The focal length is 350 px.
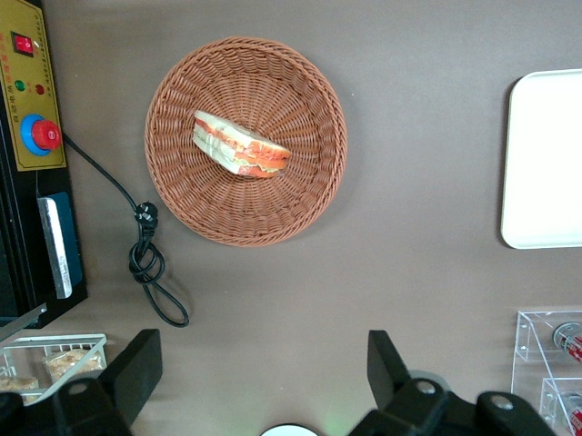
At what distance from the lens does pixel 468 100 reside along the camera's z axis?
1.719 ft

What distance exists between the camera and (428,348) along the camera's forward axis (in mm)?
617

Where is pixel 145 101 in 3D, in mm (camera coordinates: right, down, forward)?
(-232, -191, 552)

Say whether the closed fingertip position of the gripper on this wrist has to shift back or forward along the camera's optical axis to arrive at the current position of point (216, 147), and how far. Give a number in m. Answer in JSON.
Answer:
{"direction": "forward", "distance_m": 0.301}

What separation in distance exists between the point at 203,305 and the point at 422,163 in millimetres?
438

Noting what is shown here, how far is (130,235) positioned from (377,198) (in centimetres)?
42.0

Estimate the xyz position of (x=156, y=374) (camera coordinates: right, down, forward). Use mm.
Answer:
(-57, 63, 145)

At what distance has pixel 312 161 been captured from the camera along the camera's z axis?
542 mm

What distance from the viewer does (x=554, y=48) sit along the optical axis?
0.503 metres

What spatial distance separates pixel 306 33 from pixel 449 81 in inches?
8.83

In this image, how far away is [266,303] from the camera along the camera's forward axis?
0.615 metres

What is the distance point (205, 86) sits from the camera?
1.737 feet

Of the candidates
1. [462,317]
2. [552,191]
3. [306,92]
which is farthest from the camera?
[462,317]

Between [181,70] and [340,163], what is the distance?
0.839ft

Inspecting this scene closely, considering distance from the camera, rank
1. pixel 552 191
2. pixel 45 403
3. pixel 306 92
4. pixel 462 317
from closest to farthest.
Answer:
1. pixel 45 403
2. pixel 306 92
3. pixel 552 191
4. pixel 462 317

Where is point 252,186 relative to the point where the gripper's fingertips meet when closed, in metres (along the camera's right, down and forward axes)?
(-0.053, -0.110, 0.396)

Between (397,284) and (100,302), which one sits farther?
(100,302)

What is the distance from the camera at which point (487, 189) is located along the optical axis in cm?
55.1

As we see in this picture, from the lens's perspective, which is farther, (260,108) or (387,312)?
(387,312)

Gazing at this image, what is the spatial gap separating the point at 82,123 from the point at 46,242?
7.88 inches

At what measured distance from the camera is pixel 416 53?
1.687ft

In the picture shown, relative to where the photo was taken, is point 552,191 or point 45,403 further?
point 552,191

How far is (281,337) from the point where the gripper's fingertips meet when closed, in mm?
489

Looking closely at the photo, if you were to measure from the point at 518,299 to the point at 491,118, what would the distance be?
0.303 meters

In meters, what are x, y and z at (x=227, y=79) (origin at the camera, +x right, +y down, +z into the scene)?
(-0.098, -0.214, 0.526)

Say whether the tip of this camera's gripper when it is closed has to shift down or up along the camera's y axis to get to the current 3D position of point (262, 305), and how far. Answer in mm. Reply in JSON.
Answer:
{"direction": "down", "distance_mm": 93}

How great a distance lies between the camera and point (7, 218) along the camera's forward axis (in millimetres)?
450
